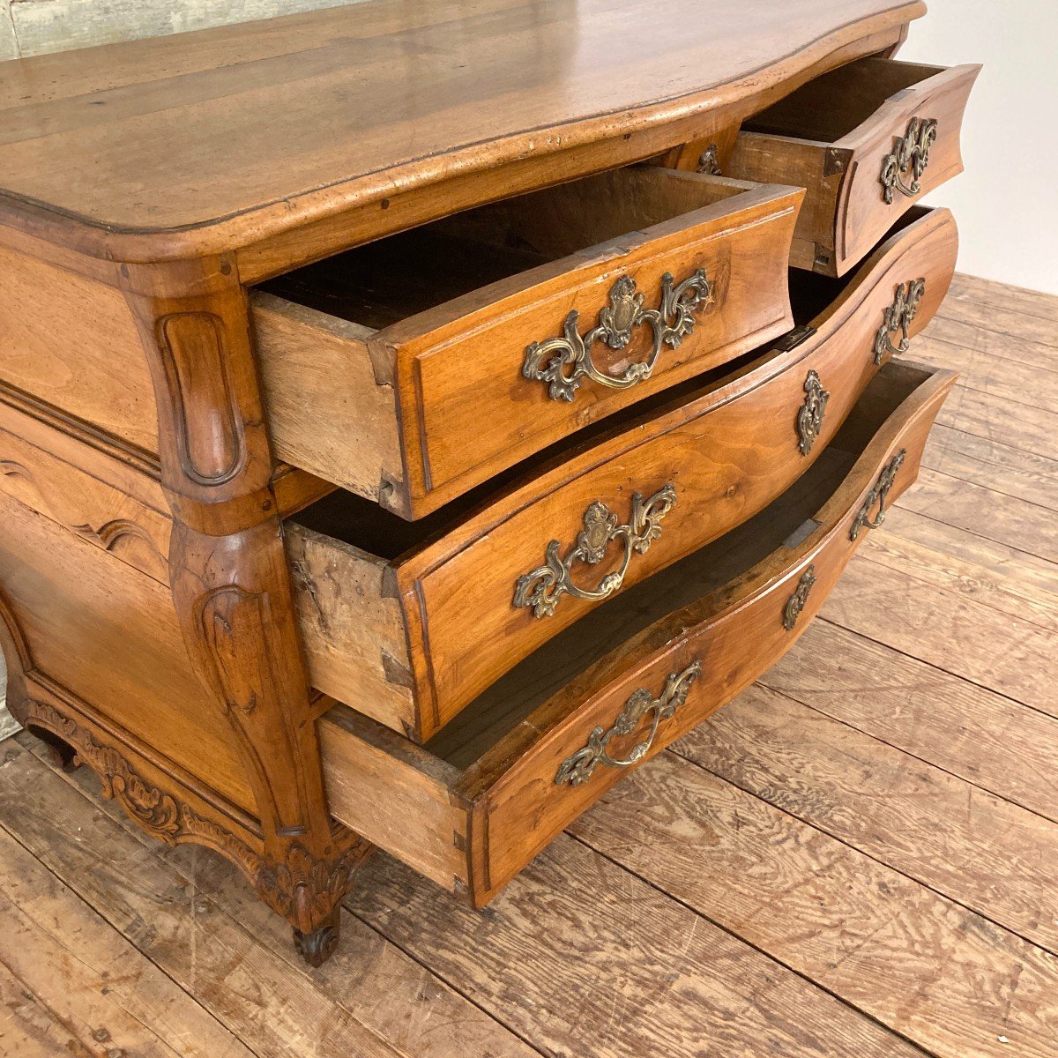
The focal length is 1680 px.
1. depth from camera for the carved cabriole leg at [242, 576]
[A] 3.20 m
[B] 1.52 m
[B]
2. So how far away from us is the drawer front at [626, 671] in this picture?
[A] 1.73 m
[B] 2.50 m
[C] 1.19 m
[A]
